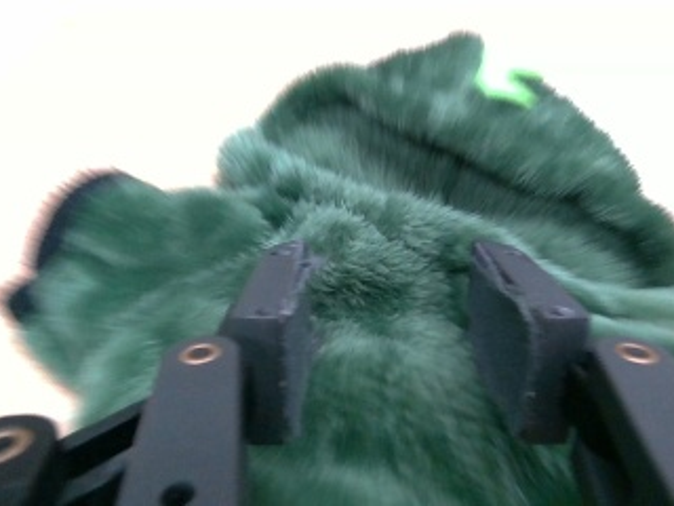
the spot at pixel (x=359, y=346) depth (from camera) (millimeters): 93
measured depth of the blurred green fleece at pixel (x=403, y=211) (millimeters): 103
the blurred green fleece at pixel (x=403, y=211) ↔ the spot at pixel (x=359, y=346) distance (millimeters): 32
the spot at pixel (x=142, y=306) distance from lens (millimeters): 99
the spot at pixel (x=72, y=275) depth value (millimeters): 102
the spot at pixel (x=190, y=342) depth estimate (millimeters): 70
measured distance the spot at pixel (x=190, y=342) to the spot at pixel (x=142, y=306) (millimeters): 35
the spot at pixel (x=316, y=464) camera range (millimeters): 82
